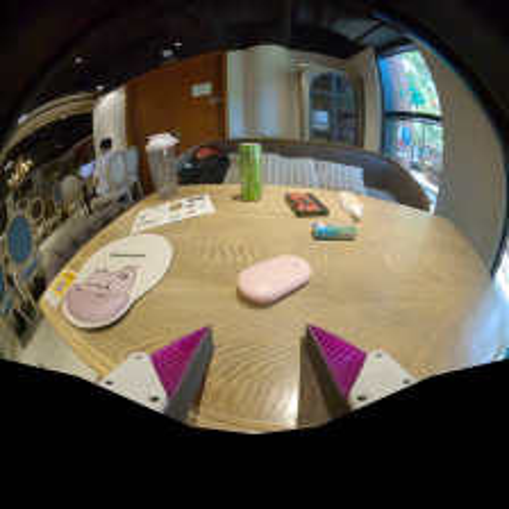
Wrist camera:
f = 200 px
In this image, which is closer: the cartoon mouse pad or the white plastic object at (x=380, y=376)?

Should be the white plastic object.

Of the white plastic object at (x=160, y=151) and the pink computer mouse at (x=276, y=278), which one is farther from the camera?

My answer is the white plastic object.

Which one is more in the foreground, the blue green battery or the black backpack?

The nearer one is the blue green battery.

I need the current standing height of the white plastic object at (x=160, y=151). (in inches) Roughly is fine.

It stands 8 inches high.

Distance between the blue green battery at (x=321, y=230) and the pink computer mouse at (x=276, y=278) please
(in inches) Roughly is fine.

My estimate is 6 inches.

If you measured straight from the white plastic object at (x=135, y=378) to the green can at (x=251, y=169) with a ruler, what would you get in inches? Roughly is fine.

That's roughly 19 inches.

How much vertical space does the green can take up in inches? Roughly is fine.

It stands 6 inches high.

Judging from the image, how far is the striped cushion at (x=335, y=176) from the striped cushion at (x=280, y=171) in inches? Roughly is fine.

14 inches

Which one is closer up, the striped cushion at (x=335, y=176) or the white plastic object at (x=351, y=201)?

Looks like the white plastic object.

